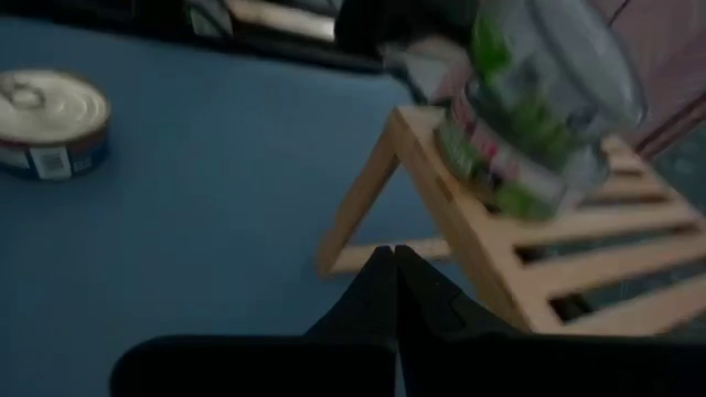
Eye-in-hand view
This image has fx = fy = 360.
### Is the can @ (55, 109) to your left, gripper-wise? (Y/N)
Y

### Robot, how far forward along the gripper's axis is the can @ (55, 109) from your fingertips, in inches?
7.0

